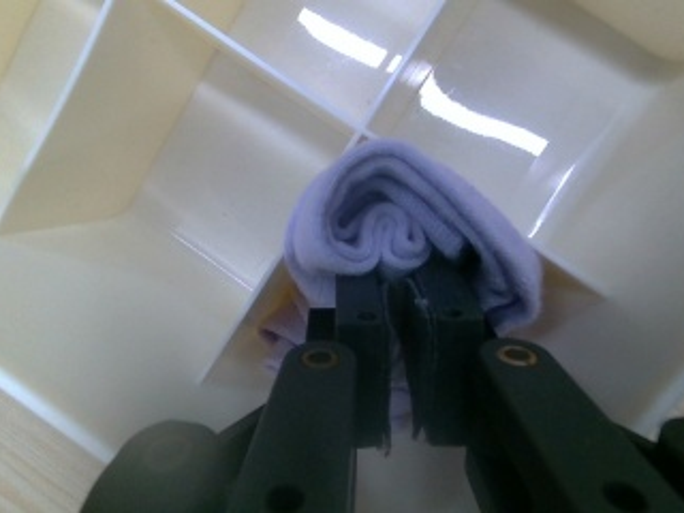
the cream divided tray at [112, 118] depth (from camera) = 114 millimetres
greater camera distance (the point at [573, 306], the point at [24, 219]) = the point at [24, 219]
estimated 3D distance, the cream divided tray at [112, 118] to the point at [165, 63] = 20 millimetres
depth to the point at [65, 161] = 108 millimetres
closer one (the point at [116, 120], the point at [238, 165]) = the point at [116, 120]
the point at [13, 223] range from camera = 106 millimetres
